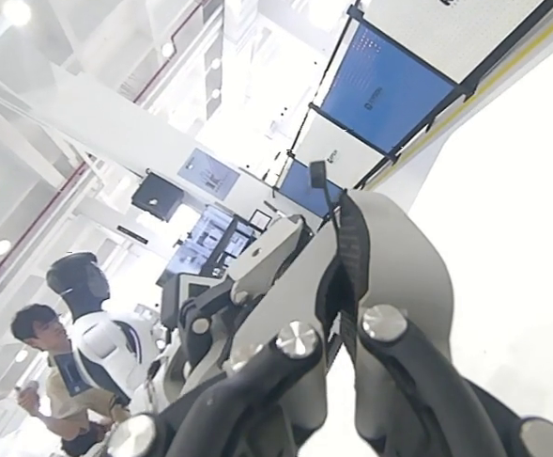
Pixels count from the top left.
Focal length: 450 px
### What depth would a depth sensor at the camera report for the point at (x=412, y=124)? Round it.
Depth: 11 ft.

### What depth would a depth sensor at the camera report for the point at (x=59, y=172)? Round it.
Depth: 24 ft.

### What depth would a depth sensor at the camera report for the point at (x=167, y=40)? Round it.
Depth: 24 ft.

